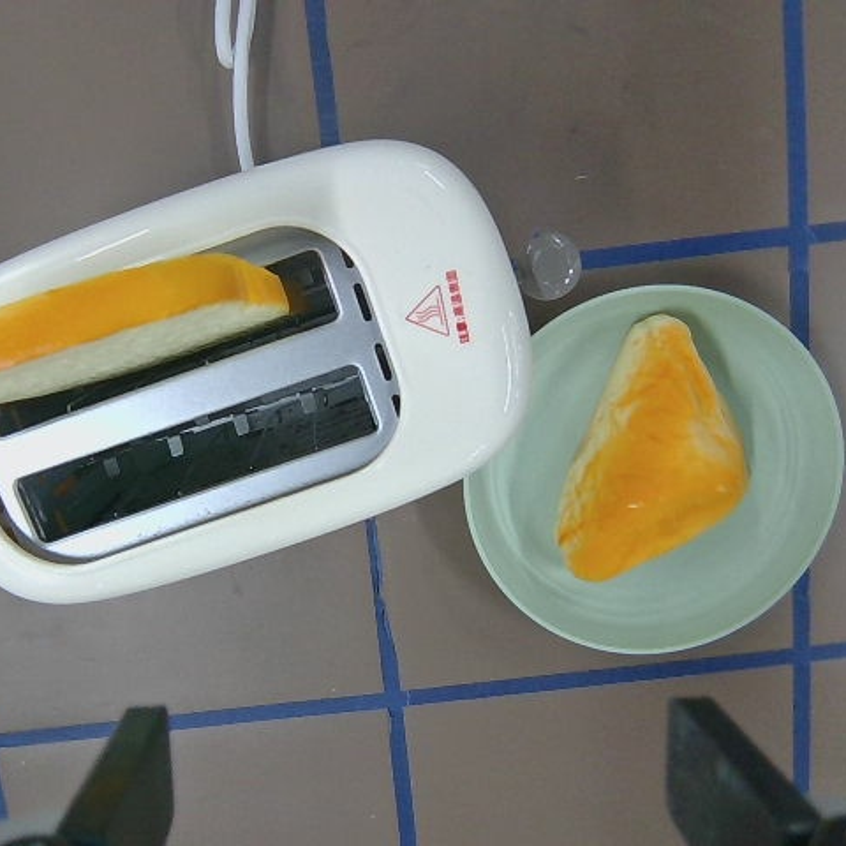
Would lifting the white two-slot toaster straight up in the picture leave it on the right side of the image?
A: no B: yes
A
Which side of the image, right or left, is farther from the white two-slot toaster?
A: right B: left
A
